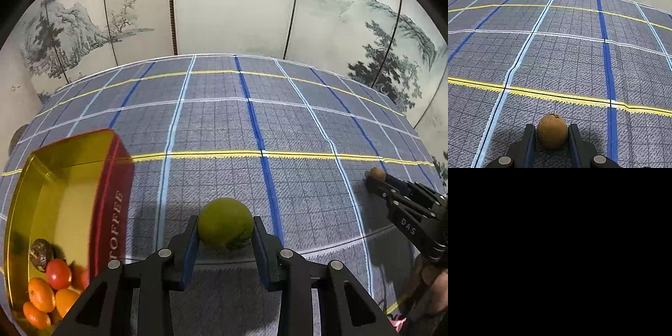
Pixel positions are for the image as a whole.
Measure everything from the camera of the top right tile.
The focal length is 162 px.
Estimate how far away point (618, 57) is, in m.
0.188
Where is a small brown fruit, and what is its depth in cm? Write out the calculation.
Location: (552, 131)
Endpoints: (536, 131), (567, 131)
Span in pixels = 567 - 536 = 31 px
Actual span ≈ 2.2 cm
Distance from the camera = focal length × actual span / span in pixels = 162 × 2.2 / 31 = 11.5 cm
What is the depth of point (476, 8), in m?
0.313
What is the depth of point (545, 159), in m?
0.114
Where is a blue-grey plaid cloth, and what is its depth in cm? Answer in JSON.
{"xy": [577, 57], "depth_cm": 18.8}
